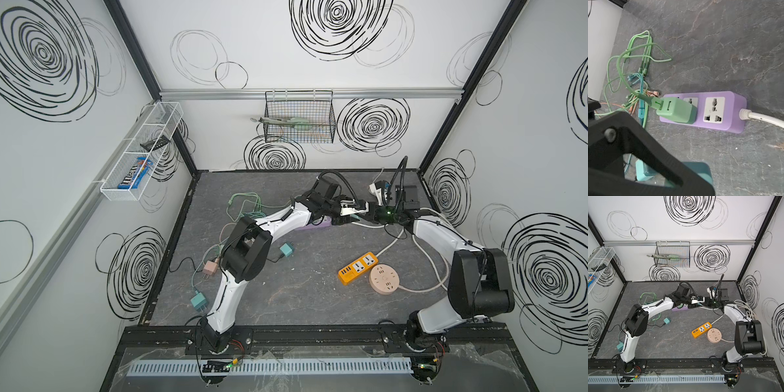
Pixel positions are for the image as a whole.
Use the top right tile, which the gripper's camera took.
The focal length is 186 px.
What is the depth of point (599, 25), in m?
0.754
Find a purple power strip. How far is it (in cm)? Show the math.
Pixel: (734, 110)
Endpoints: (701, 127), (707, 92)
Apparent size = sqrt((707 - 701)^2 + (127 - 92)^2) = 36 px
Physical size ≈ 4.9 cm
Depth = focal length * physical size / apparent size = 186 * 4.9 / 36 = 25.3 cm
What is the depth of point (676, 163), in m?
0.096
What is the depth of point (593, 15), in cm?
73.4
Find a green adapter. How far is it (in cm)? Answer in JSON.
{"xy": [676, 110], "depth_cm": 25.0}
